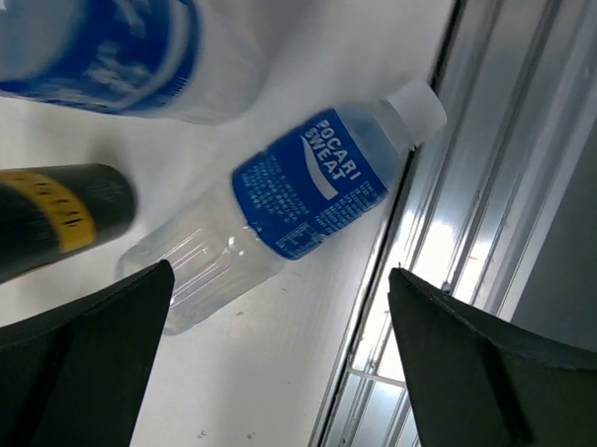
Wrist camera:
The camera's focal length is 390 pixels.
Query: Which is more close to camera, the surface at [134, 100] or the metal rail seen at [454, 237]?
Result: The surface at [134, 100].
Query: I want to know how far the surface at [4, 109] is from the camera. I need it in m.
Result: 0.282 m.
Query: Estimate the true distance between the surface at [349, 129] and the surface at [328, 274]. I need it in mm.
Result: 113 mm.
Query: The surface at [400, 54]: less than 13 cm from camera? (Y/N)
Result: N.
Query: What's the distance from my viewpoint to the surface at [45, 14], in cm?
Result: 9.3 cm.
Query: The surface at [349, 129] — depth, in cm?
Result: 19.0 cm.
